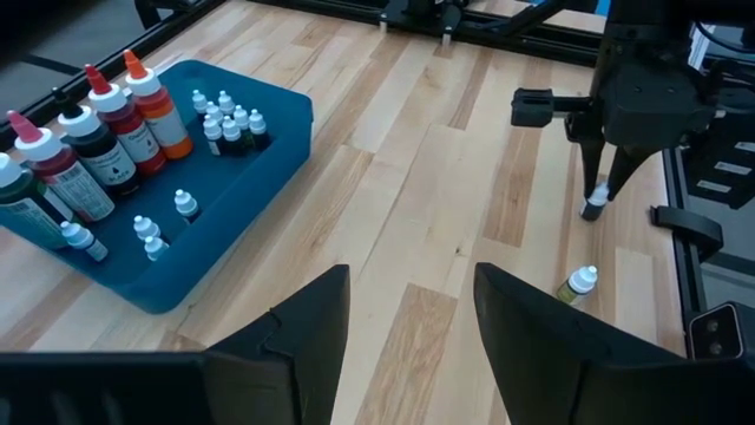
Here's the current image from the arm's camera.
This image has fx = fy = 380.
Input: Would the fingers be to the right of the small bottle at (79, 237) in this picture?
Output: Yep.
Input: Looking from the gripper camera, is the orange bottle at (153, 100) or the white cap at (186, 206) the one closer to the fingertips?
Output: The white cap.
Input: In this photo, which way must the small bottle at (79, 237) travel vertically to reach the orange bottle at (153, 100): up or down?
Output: Up.
